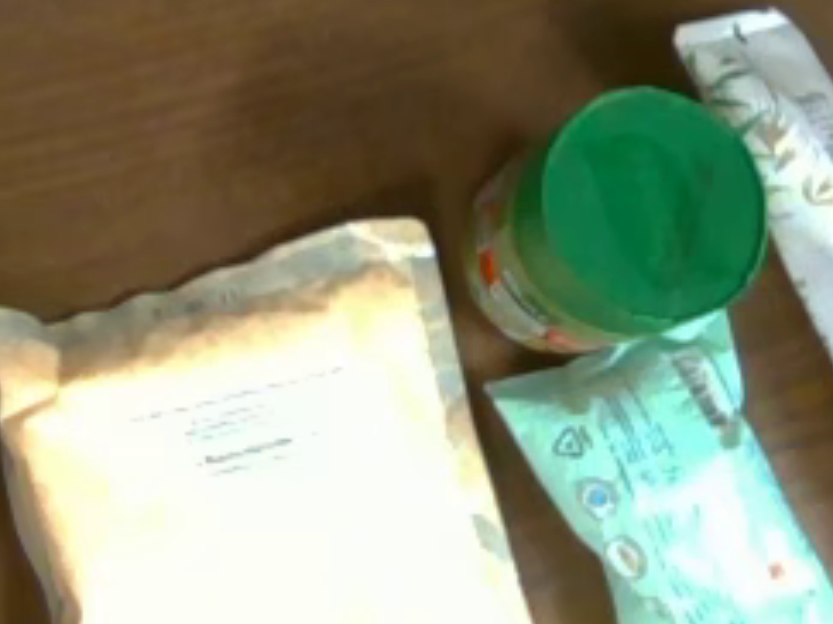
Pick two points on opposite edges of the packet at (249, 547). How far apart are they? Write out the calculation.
Actual span ~ 13.3 cm
Edge pixels: (51, 593), (492, 491)
Span in pixels = sqrt((492 - 51)**2 + (593 - 491)**2) = 453 px
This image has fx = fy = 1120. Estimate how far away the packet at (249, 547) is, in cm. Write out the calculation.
Depth = focal length * actual span / span in pixels = 1120 * 13.3 / 453 = 32.9 cm
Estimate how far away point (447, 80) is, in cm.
39.2
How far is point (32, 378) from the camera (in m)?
0.322
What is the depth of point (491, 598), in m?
0.336
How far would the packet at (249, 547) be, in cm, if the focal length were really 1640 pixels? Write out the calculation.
Depth = focal length * actual span / span in pixels = 1640 * 13.3 / 453 = 48.2 cm
